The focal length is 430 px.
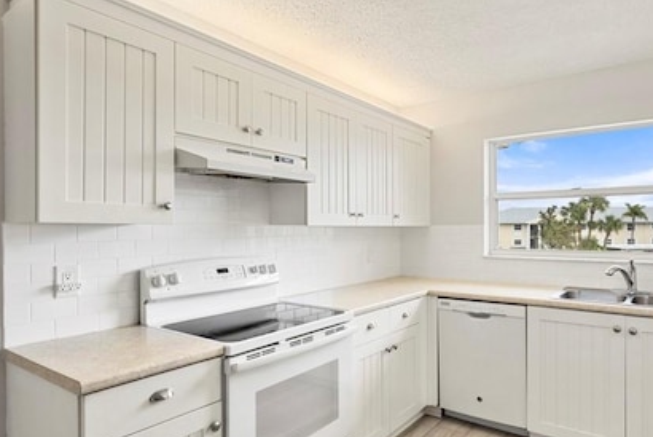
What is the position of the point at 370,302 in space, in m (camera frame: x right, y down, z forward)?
(0.28, 0.51, 2.59)

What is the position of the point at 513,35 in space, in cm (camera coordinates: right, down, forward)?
(112, -109, 246)

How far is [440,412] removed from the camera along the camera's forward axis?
298 centimetres

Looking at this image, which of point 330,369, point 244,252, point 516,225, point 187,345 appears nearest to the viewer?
point 187,345

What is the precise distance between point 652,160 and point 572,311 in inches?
51.2

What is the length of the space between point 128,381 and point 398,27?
2.17 m

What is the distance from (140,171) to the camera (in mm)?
1927

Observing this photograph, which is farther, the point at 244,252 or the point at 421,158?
the point at 421,158

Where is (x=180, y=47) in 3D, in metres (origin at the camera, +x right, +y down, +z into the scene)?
(-0.62, -0.75, 2.05)

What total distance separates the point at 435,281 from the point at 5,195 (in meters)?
2.76

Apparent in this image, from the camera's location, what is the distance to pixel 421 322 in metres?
2.94

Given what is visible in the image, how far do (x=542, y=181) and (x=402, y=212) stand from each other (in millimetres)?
1149

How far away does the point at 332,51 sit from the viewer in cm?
286

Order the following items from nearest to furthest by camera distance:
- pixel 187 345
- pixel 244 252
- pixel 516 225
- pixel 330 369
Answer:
pixel 187 345 → pixel 330 369 → pixel 244 252 → pixel 516 225

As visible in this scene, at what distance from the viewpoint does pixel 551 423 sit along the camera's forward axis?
7.87 feet

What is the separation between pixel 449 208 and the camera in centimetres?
364

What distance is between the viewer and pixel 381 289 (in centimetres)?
307

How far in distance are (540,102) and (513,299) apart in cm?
158

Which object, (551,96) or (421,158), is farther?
(421,158)

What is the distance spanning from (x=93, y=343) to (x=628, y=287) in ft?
9.87

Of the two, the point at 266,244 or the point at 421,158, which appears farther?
the point at 421,158

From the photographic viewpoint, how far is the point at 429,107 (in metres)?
3.78

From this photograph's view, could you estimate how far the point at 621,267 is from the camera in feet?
8.59
